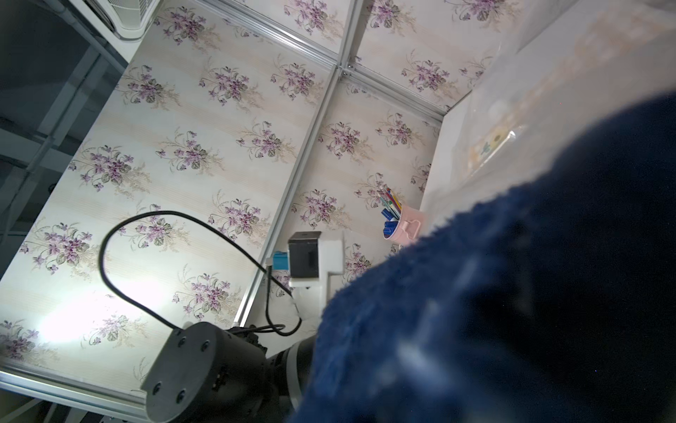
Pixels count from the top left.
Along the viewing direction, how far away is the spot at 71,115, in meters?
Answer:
Estimated at 2.022 m.
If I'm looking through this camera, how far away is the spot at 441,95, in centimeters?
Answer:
That's 76.5 cm.
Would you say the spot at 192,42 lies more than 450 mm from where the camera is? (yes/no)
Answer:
yes
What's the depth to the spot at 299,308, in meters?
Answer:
Depth: 0.202 m.
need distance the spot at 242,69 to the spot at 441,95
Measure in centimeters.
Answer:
I'd say 63.9 cm.
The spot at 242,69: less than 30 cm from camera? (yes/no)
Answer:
no
